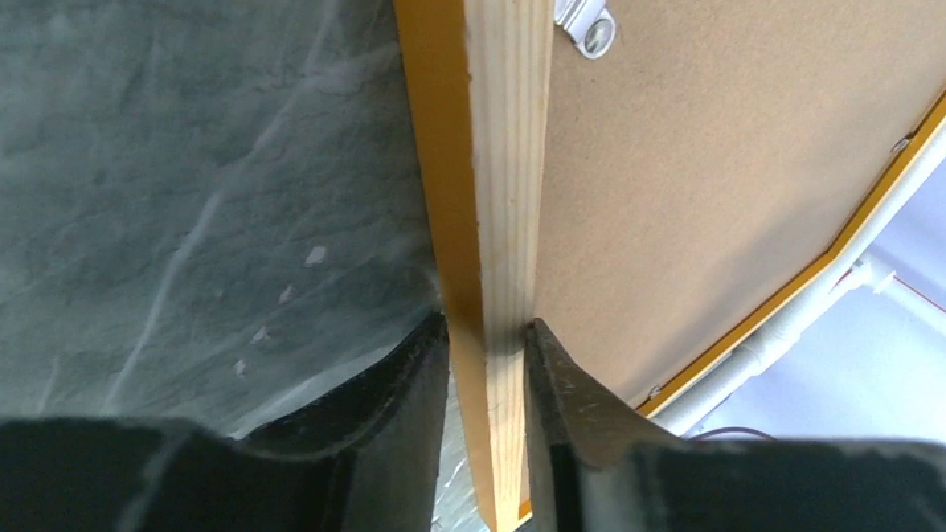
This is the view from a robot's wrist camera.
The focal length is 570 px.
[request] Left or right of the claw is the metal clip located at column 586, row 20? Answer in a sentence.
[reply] In this image, the metal clip located at column 586, row 20 sits on the gripper's right.
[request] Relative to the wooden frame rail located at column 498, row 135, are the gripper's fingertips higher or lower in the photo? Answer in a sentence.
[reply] The gripper's fingertips are lower in the photo.
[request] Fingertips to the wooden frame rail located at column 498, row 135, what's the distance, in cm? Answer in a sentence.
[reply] The Euclidean distance from the gripper fingertips to the wooden frame rail located at column 498, row 135 is 7.1 centimetres.
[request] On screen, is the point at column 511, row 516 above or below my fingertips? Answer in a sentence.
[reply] The point at column 511, row 516 appears below the fingertips in the frame.
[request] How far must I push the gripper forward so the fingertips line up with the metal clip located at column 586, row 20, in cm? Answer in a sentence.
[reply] Along the gripper's pointing direction, the metal clip located at column 586, row 20 lies ahead of the fingertips by 1.3 centimetres.
